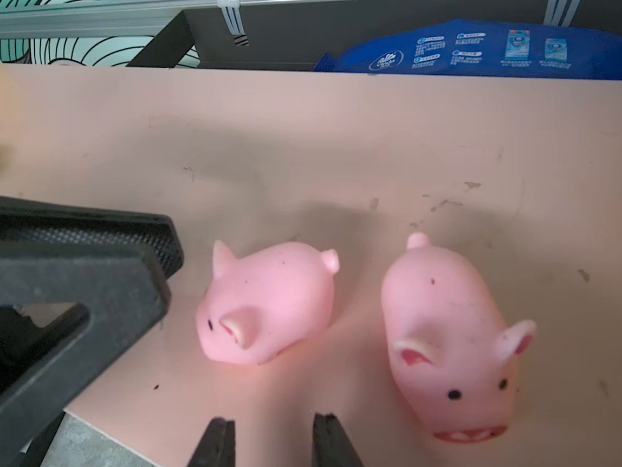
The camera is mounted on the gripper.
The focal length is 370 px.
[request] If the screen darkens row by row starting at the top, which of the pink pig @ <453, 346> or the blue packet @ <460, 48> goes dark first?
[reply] the blue packet
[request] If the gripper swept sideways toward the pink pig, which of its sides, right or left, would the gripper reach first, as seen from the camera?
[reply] left
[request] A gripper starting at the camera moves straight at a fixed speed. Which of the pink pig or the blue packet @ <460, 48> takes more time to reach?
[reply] the blue packet
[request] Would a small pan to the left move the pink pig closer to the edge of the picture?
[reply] yes
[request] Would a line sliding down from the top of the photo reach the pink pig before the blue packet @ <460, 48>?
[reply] no
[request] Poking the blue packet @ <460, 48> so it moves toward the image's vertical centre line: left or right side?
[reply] right
